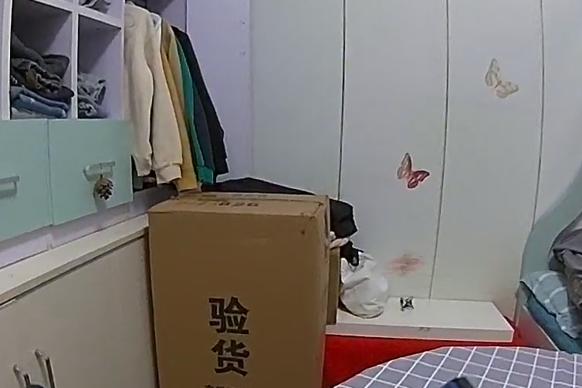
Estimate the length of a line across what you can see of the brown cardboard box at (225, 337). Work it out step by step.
Physical size ≈ 45.8 cm
Edges: (156, 339), (323, 336)
Size in the image = √((323 - 156)² + (339 - 336)²) = 167 px
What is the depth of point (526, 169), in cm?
158.2
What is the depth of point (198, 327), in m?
1.255
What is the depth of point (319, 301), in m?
1.184
